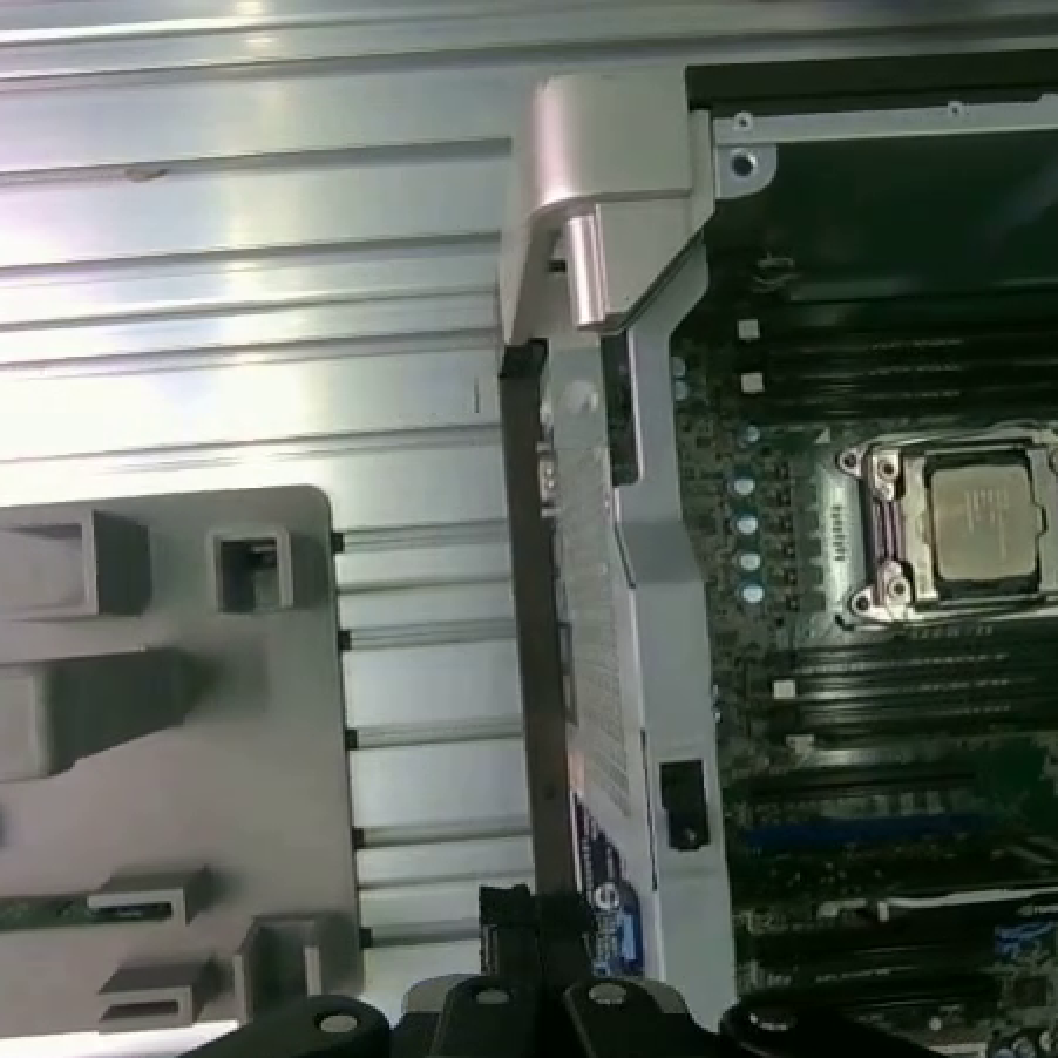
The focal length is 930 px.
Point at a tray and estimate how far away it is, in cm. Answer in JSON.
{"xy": [59, 822], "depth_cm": 36.2}
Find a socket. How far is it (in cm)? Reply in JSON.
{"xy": [970, 524], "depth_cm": 35.5}
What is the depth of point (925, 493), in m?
0.357
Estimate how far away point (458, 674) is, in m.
0.374
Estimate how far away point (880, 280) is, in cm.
35.8
